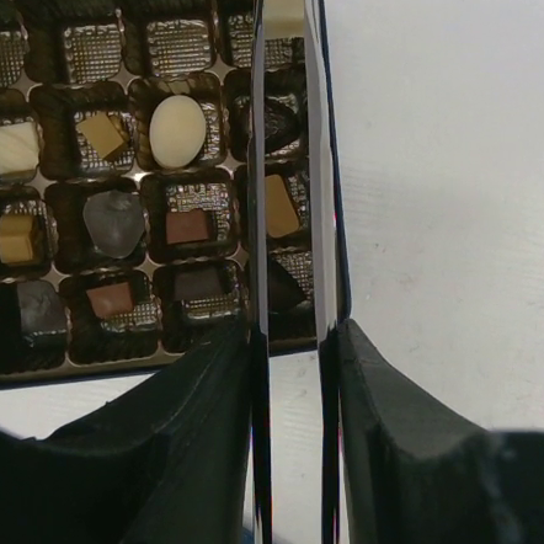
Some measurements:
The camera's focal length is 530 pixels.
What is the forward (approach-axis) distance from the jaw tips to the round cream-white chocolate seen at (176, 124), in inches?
roughly 5.4in

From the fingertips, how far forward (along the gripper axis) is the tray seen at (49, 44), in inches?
roughly 6.4in

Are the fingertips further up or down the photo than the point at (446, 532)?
up

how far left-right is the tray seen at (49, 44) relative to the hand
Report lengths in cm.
12.3cm left

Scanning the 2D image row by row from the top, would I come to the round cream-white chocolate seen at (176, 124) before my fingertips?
yes

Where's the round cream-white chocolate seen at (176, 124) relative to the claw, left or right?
left

